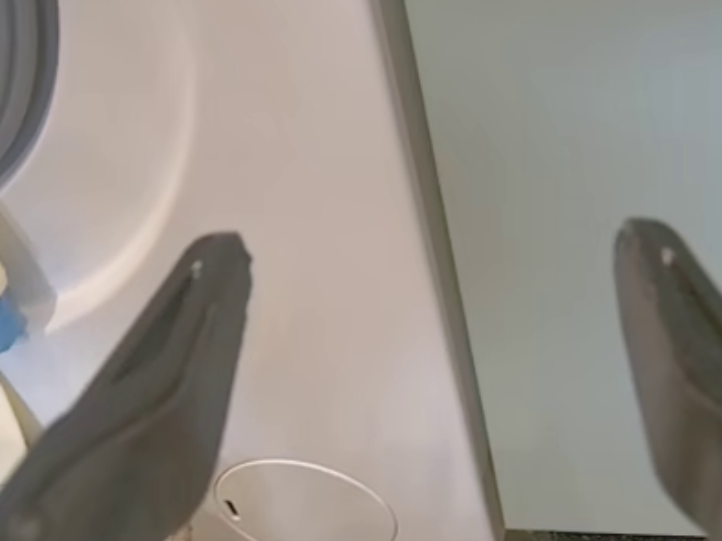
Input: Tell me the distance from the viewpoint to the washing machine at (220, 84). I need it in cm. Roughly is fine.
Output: 35
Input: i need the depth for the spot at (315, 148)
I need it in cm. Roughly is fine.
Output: 37
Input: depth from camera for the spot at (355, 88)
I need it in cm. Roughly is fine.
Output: 34
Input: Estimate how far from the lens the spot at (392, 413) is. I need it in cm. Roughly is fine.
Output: 48
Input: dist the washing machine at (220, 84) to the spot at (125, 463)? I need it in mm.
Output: 290
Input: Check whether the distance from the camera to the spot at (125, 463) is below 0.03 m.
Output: no
